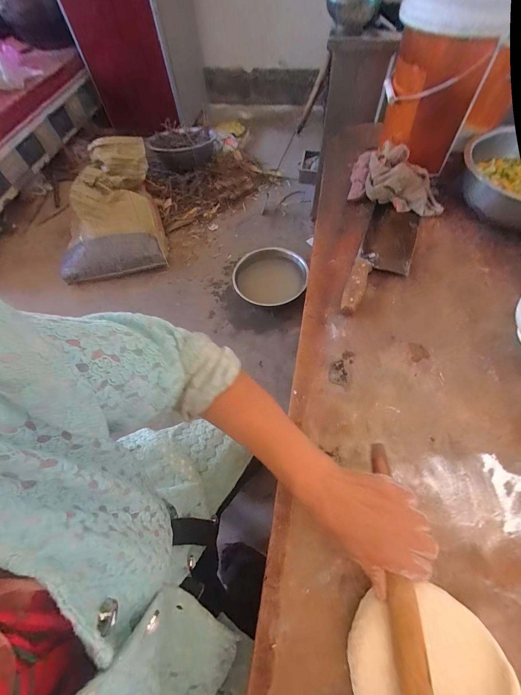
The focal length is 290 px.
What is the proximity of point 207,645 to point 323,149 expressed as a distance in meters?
1.497

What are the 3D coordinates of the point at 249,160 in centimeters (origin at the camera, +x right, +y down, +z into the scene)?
(-5.1, -88.7, 135.5)

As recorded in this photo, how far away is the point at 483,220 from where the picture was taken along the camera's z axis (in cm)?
53.6

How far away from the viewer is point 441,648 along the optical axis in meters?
0.271

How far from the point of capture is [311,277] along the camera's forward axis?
1.779 feet

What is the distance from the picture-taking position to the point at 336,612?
0.302 m

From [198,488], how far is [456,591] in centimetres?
34.5

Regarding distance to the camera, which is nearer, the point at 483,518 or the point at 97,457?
the point at 97,457

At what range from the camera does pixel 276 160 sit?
4.363ft

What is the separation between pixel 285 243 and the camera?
1342 millimetres

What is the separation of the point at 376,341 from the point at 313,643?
0.374 meters

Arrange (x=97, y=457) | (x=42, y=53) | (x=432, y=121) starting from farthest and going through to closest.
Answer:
(x=42, y=53) → (x=432, y=121) → (x=97, y=457)

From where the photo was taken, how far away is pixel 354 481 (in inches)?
11.29

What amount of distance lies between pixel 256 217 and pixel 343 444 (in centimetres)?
122.7

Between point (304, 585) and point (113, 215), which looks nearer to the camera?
point (304, 585)

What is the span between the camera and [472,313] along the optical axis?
0.459 m

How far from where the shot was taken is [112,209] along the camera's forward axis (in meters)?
1.288

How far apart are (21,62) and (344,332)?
2.059 metres

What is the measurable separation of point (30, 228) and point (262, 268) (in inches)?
46.96

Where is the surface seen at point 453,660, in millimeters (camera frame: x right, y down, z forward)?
(179, 291, 265)

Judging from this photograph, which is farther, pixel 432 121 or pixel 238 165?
pixel 238 165

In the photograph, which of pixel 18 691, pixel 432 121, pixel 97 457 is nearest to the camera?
pixel 18 691

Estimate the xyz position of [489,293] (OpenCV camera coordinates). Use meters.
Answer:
(0.379, -0.089, 0.472)
